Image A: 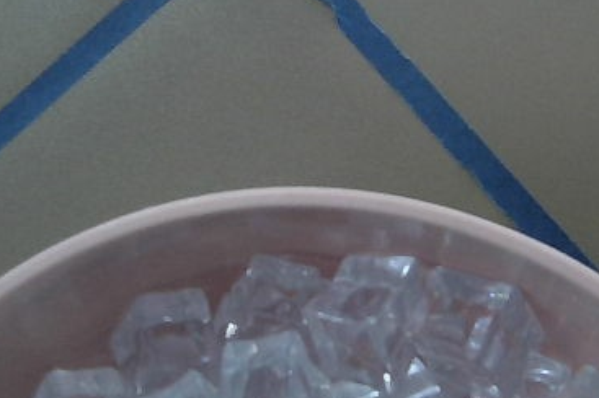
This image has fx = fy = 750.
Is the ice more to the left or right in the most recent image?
left

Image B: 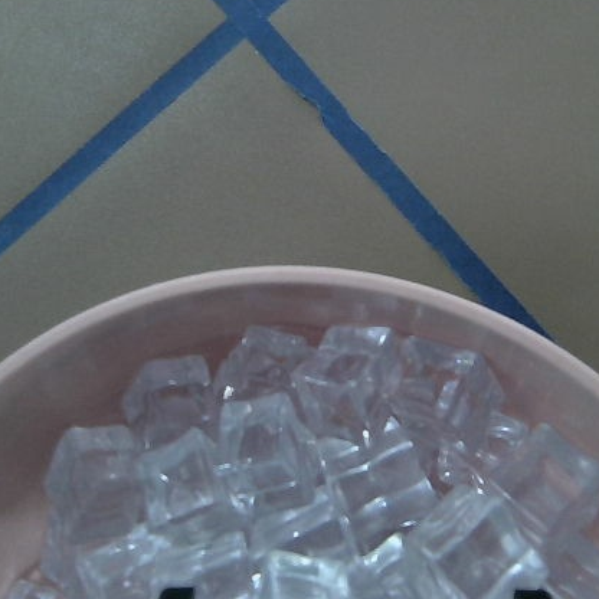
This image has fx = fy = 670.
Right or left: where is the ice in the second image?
left

